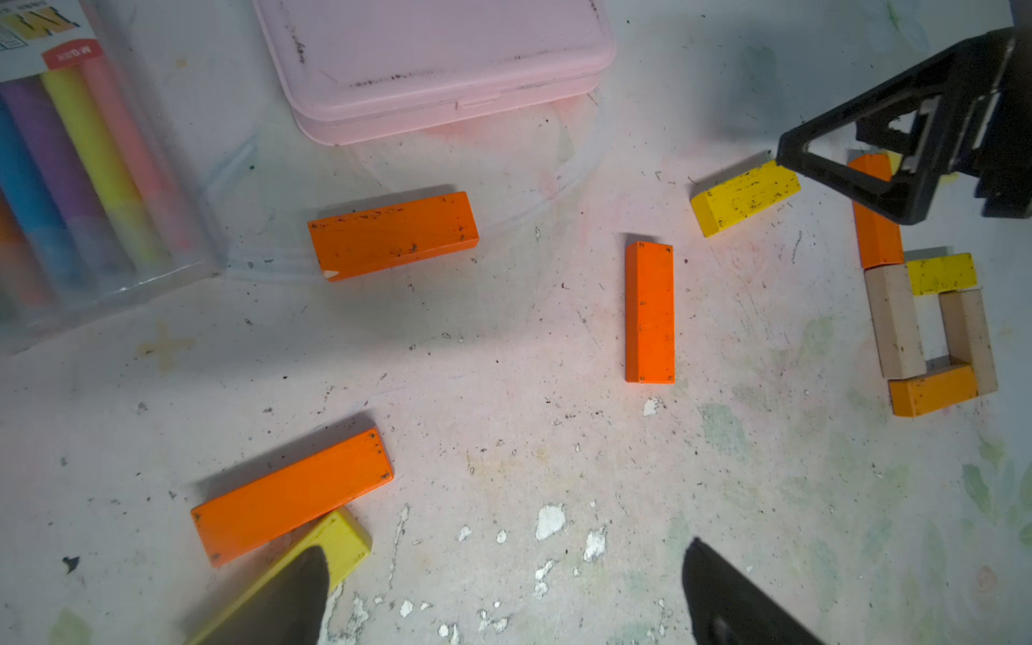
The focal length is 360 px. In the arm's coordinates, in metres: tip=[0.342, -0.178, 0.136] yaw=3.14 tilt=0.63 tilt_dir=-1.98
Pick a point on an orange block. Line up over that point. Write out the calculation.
Orange block: pixel (313, 487)
Where the gripper would land: (445, 459)
Error right in the picture ≈ -0.068 m
Error up in the picture ≈ -0.007 m
Picture right, in the arm's axes = (cos(yaw), sin(yaw)) = (cos(3.14), sin(3.14)) = (-1.000, 0.002)
Picture up, in the arm's axes = (-sin(yaw), cos(yaw)) = (-0.002, -1.000)
Move = error right × picture right + error up × picture up = -0.068 × (-1.000, 0.002) + (-0.007) × (-0.002, -1.000) = (0.068, 0.007) m
Target = tip + move = (0.342, -0.178) + (0.068, 0.007) = (0.410, -0.171) m
Distance to move = √(0.068² + 0.007²) = 0.068 m
Lined up before the move (within 0.02 m)? 0.068 ≥ 0.02, so no
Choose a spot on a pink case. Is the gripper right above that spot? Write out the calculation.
Pink case: pixel (385, 68)
Where the gripper would land: (445, 459)
Error right in the picture ≈ -0.038 m
Error up in the picture ≈ 0.191 m
Picture right, in the arm's axes = (cos(yaw), sin(yaw)) = (cos(3.14), sin(3.14)) = (-1.000, 0.002)
Picture up, in the arm's axes = (-sin(yaw), cos(yaw)) = (-0.002, -1.000)
Move = error right × picture right + error up × picture up = -0.038 × (-1.000, 0.002) + 0.191 × (-0.002, -1.000) = (0.038, -0.191) m
Target = tip + move = (0.342, -0.178) + (0.038, -0.191) = (0.380, -0.369) m
Distance to move = √(0.038² + (-0.191)²) = 0.195 m
Lined up (within 0.02 m)? 0.195 ≥ 0.02, so no
